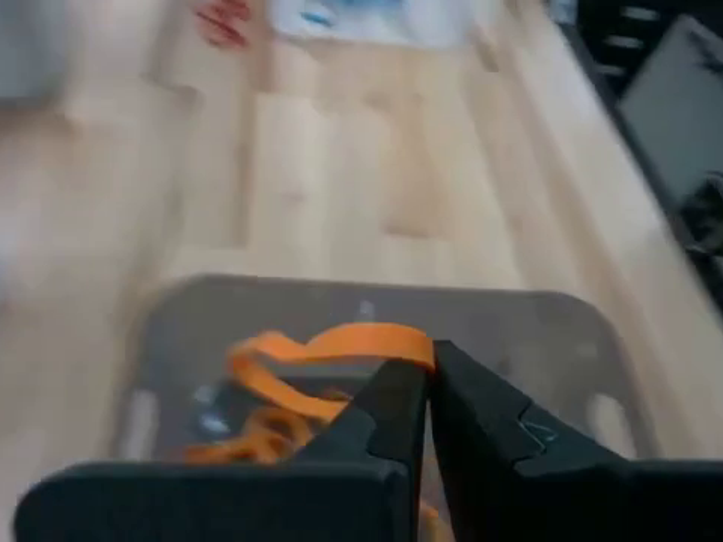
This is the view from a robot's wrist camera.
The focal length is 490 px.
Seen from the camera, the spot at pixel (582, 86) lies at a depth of eighteen inches.
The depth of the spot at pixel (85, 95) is fourteen inches.
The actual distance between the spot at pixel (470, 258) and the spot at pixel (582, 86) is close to eleven inches.
